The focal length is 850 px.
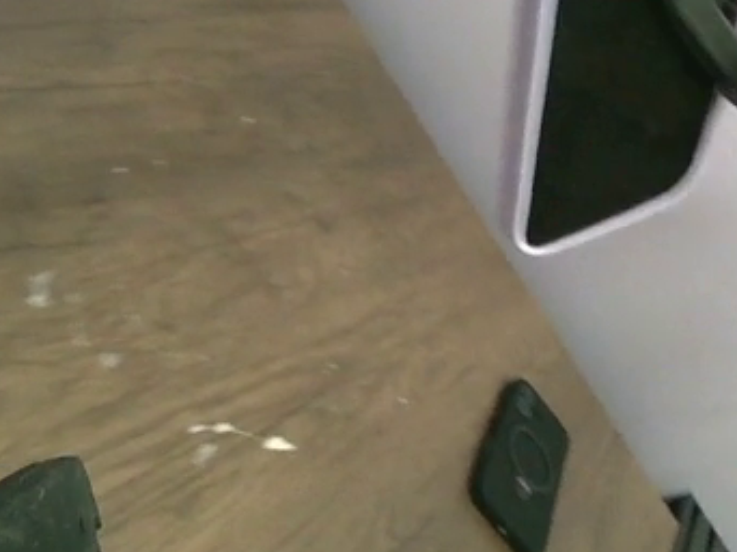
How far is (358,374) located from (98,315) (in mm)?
187

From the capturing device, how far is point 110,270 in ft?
1.536

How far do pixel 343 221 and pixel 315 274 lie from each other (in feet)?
0.244

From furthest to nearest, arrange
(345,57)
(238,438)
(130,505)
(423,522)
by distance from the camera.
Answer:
(345,57), (423,522), (238,438), (130,505)

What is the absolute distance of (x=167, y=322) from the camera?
1.573 ft

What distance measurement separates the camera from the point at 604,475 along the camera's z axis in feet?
2.485

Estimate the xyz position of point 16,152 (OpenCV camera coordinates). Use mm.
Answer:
(-183, -66, 462)

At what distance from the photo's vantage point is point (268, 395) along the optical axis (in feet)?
1.661

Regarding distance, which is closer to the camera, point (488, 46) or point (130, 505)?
point (130, 505)

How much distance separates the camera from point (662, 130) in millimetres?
239

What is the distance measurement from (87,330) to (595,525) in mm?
454

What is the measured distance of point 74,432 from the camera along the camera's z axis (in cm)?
40.7

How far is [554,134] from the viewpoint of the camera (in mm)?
219

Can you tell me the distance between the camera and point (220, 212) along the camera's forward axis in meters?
0.556

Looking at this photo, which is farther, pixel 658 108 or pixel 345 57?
pixel 345 57

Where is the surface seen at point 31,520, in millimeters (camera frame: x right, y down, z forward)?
(-33, 24, 92)

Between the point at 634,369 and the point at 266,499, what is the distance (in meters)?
0.510

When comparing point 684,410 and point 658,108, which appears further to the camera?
point 684,410

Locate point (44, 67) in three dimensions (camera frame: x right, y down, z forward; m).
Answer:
(-0.187, -0.122, 0.508)

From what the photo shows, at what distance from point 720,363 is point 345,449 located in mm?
462

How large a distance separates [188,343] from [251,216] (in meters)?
0.124

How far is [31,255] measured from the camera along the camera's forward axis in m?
0.437

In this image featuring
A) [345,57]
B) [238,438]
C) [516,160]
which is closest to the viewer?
[516,160]
